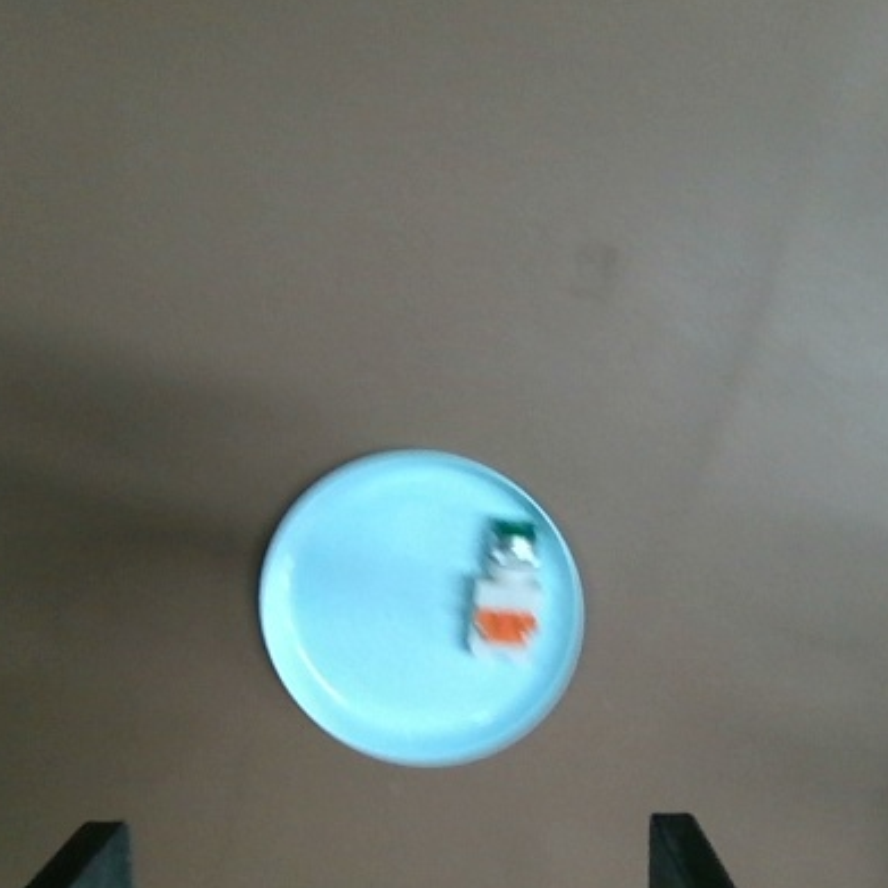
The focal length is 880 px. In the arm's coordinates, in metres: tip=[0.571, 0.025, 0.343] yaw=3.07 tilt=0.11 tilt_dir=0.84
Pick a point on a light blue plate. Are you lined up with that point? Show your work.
Light blue plate: pixel (375, 557)
Spot straight below the gripper: (473, 507)
Error right in the picture: about -0.057 m
Error up in the picture: about -0.029 m
Picture right, in the arm's axes = (cos(yaw), sin(yaw)) = (cos(3.07), sin(3.07)) = (-0.997, 0.072)
Picture up, in the arm's axes = (-sin(yaw), cos(yaw)) = (-0.072, -0.997)
Move = error right * picture right + error up * picture up = -0.057 * (-0.997, 0.072) + (-0.029) * (-0.072, -0.997) = (0.059, 0.025) m
New position = tip + move = (0.571, 0.025) + (0.059, 0.025) = (0.630, 0.050) m
Distance to move = sqrt(0.059^2 + 0.025^2) = 0.064 m
Lined up (within 0.02 m)? 0.064 >= 0.02, so no
